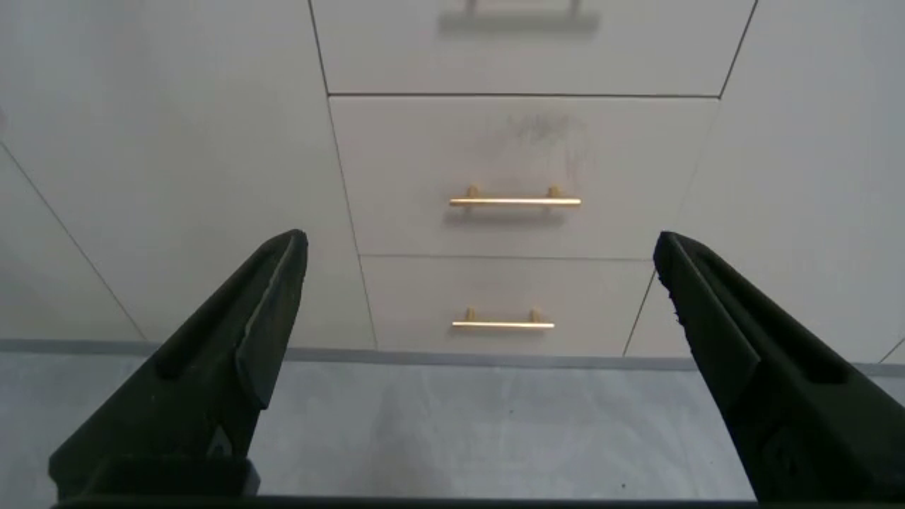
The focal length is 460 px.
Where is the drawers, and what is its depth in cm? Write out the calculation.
Location: (523, 168)
Edges: (346, 175), (684, 179)
Size in the image = √((684 − 346)² + (179 − 175)²) = 338 px
Actual size ≈ 39.3 cm
Depth = focal length × actual size / size in the image = 460 × 39.3 / 338 = 53.5 cm
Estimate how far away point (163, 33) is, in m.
0.447
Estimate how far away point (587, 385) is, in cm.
83.8
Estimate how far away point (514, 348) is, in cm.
76.8
